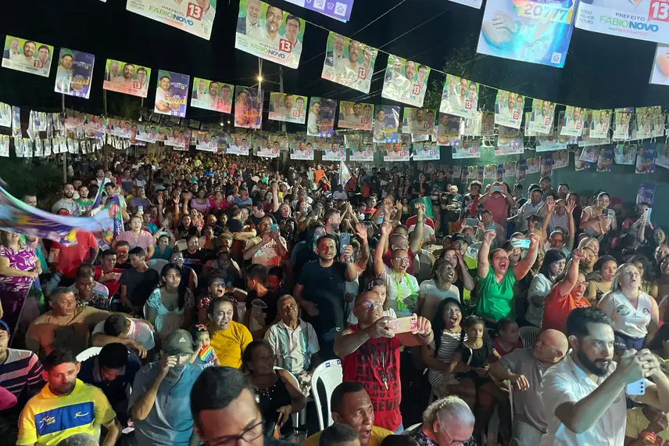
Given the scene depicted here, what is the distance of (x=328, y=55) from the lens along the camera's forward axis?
6.28 meters

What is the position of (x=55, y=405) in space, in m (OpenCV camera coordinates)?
(-1.90, 1.25, 3.16)

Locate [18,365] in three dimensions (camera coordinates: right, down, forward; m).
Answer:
(-2.53, 1.14, 3.71)

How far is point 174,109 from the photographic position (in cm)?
945

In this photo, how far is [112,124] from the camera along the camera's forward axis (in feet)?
56.9

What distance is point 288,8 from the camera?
34.8 ft

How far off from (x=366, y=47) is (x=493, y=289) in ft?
12.3

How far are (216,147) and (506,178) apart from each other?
1132cm

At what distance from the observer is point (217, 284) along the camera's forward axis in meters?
4.80

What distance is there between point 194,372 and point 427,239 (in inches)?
190

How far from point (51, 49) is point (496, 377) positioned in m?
9.29

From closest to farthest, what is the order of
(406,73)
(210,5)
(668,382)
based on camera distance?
(668,382) < (210,5) < (406,73)

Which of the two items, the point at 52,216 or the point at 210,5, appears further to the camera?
the point at 210,5

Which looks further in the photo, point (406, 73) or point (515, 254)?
point (406, 73)

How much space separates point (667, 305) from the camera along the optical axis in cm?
520

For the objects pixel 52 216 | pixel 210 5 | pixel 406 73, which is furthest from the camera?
pixel 406 73

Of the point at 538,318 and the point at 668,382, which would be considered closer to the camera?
the point at 668,382

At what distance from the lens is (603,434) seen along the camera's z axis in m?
2.67

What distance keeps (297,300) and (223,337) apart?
3.07ft

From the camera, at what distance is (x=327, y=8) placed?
4.24m

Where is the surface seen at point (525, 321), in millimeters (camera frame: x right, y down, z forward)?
(2265, 1162, 5484)

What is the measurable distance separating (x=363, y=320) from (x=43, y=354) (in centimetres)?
317

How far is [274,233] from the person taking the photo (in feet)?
20.0
